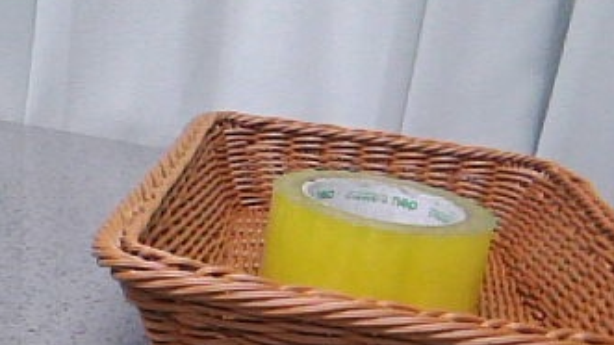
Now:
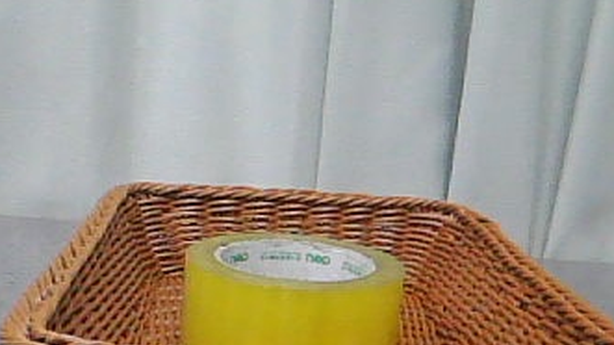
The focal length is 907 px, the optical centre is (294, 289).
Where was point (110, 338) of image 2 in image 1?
[197, 260]
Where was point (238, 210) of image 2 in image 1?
[323, 148]
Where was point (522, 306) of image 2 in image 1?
out of view
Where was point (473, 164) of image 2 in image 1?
[566, 123]
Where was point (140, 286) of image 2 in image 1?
[220, 215]
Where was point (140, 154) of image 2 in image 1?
[226, 86]
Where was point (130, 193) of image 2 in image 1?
[217, 121]
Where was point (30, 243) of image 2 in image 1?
[111, 166]
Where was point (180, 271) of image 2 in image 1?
[262, 204]
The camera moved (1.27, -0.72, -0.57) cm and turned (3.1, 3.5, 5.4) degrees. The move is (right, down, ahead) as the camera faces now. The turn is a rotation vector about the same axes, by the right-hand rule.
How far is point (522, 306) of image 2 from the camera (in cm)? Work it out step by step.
Match in image 1: out of view, so can't triangulate
Depth ≈ 45.7 cm
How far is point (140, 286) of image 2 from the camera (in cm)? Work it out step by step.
Match in image 1: (220, 215)
Lens distortion: small
Without the rotation = (220, 215) rotated by (-3.1, -3.5, -5.4) degrees = (160, 274)
Parallax in x = 160 - 140 = 20 px
Pixels from centre = 160 - 294 = -134 px
Depth = (focal length * move right - pixels from centre * move ahead) / parallax = (907 * 1.27 - (-134) * (-0.57)) / 20 = (1151.89 - 76.38) / 20 = 1075.51 / 20 = 53.8 cm
